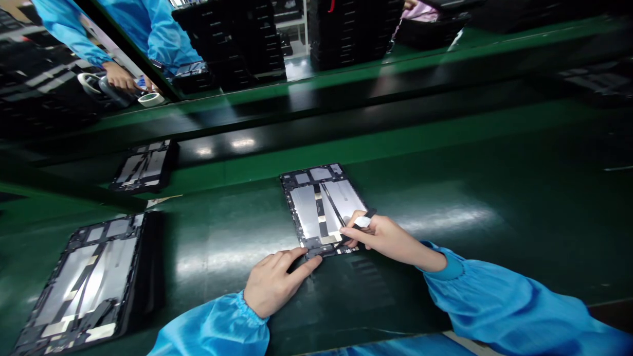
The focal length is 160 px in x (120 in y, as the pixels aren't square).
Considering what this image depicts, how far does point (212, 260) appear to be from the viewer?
0.942 ft

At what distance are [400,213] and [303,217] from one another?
0.199 meters

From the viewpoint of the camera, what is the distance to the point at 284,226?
33.5cm

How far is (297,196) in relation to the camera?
1.168ft

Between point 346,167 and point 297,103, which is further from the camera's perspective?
point 297,103

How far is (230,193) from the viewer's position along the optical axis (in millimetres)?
385

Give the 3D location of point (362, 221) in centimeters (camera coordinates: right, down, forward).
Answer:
(7.0, 9.0, 26.4)

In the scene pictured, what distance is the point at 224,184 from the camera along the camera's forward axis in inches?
15.89

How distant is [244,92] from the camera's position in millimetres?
723

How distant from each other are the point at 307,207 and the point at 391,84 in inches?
42.52

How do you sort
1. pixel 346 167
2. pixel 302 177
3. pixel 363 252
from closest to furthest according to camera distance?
pixel 363 252, pixel 302 177, pixel 346 167

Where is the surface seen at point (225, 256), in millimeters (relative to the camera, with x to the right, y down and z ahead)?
(-178, 206, 293)

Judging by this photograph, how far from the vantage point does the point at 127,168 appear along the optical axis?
418 millimetres

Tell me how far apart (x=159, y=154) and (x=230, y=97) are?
19.94 inches

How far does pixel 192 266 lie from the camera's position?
0.916ft

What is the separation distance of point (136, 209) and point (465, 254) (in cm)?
71.2

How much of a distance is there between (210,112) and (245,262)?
0.870 metres

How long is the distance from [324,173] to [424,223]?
236 millimetres

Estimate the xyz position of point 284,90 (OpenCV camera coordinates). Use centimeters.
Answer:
(-14.9, -53.9, 76.4)

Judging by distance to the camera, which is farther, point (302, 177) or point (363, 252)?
point (302, 177)

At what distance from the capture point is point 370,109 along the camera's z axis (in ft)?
3.545

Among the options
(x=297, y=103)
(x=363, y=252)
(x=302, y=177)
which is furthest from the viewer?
(x=297, y=103)

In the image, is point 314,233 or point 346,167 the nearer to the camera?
point 314,233
